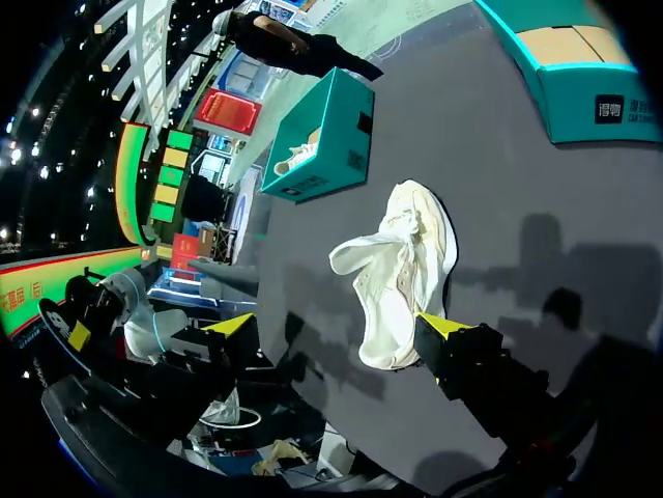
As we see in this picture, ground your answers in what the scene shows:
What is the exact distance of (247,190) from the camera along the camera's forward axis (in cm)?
495.0

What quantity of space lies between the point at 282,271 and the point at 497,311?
0.691m

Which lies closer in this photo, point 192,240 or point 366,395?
point 366,395

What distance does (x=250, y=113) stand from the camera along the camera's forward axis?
6064mm

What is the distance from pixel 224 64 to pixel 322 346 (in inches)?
355.85

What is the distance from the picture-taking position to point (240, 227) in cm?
476.7

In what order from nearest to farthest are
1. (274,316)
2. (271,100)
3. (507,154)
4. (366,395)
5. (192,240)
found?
(507,154) < (366,395) < (274,316) < (271,100) < (192,240)

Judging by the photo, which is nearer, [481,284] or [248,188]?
[481,284]

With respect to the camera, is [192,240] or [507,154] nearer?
[507,154]

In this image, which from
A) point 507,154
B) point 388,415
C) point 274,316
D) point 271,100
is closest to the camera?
point 507,154

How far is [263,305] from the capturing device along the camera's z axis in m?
0.881

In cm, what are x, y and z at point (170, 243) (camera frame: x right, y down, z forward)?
(-544.3, 16.0, 572.4)

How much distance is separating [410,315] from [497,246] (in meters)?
0.155

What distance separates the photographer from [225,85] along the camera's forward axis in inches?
214.63

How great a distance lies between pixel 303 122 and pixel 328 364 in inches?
30.66

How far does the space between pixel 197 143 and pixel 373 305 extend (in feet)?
25.761

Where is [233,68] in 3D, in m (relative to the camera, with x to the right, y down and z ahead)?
(-3.606, -5.954, 5.376)

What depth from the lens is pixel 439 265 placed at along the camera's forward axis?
27.3 centimetres

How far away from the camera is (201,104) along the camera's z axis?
521.7cm

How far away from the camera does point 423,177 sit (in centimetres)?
36.6

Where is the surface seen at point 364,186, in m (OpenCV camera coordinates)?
(0.065, -0.121, 0.497)

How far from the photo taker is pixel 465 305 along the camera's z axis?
10.39 inches

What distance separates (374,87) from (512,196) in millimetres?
510
